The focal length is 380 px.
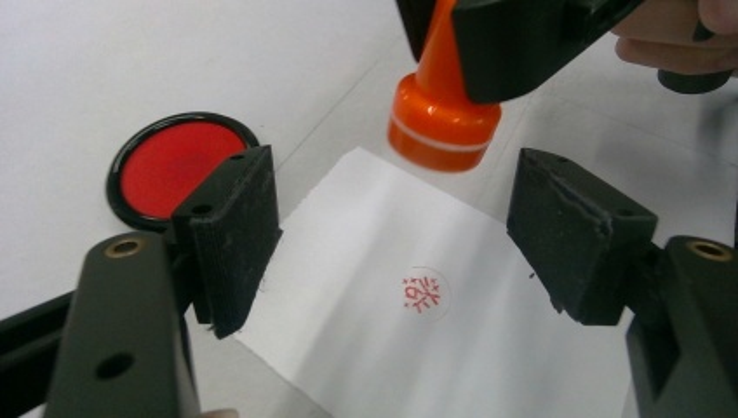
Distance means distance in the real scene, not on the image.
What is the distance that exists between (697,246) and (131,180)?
7.48 inches

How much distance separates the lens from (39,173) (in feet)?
0.593

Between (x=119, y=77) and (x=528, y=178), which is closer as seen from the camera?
(x=528, y=178)

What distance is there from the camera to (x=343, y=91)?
21.6 cm

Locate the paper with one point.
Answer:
(366,347)

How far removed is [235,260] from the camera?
0.258ft

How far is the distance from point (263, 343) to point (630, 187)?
0.185 metres

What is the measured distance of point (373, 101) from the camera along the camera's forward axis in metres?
0.212

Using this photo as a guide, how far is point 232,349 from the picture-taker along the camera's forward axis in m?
0.140

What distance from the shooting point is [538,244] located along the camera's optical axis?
89 millimetres

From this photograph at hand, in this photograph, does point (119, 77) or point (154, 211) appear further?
point (119, 77)

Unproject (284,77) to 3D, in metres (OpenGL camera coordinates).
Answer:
(-0.048, 0.077, -0.221)

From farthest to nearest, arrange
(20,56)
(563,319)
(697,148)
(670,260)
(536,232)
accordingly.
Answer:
(20,56), (697,148), (563,319), (536,232), (670,260)

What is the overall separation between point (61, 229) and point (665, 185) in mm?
285

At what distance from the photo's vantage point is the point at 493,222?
172 millimetres

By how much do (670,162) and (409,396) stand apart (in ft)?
0.588

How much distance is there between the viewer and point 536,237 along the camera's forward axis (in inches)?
3.52

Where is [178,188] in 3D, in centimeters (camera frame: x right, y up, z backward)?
(-8.2, 0.8, -16.3)
